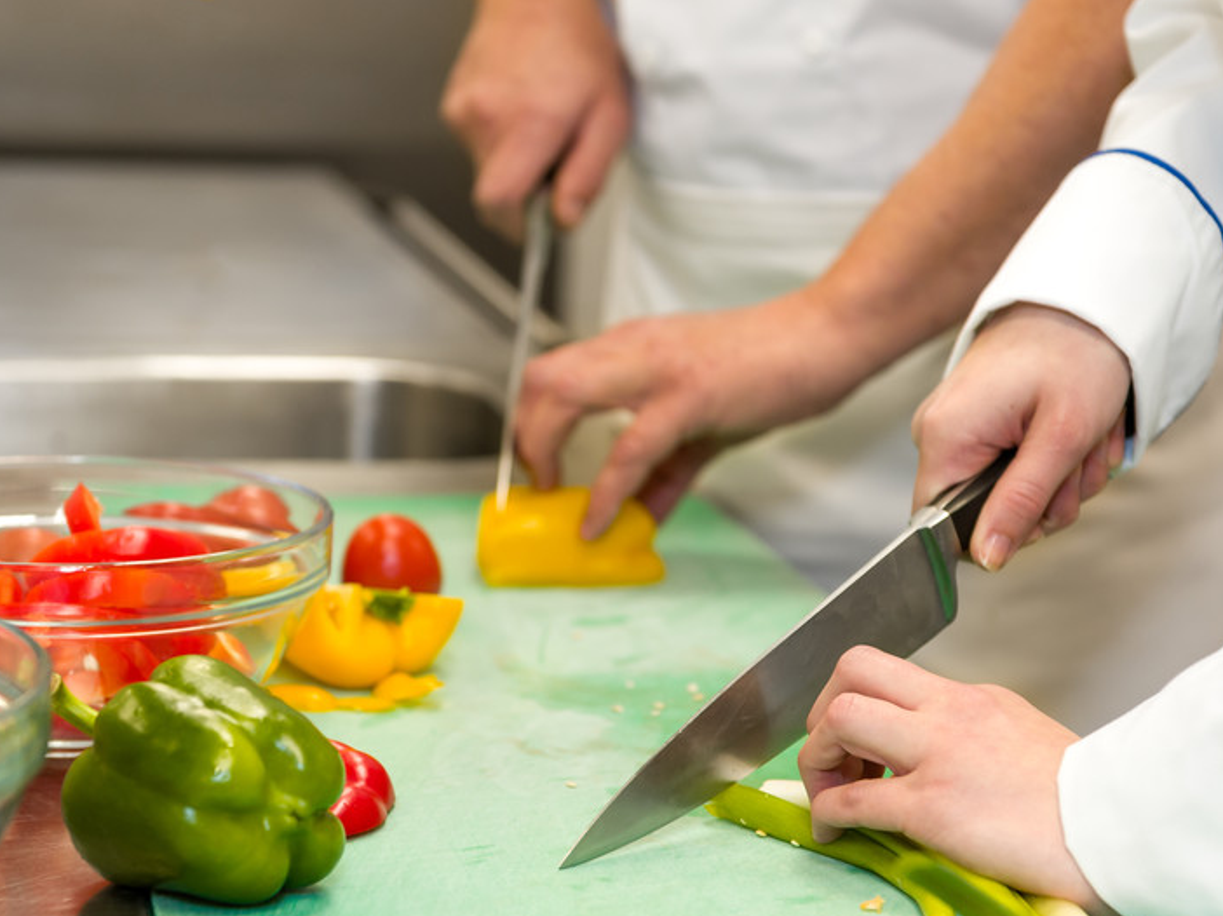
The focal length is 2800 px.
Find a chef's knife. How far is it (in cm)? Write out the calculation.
Location: (798, 674)
Edges: (560, 866), (1009, 460)
Apparent size = sqrt((1009 - 560)^2 + (866 - 460)^2) = 605 px
True size ≈ 22.9 cm
Distance from the camera = focal length * true size / apparent size = 2800 * 22.9 / 605 = 106.0 cm
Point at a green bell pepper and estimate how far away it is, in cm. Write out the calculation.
Location: (204, 786)
Edges: (54, 707), (342, 833)
Apparent size = sqrt((342 - 54)^2 + (833 - 707)^2) = 314 px
True size ≈ 10.6 cm
Distance from the camera = focal length * true size / apparent size = 2800 * 10.6 / 314 = 94.5 cm
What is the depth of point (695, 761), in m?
1.025
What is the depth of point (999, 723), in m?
1.006
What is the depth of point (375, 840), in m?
1.012
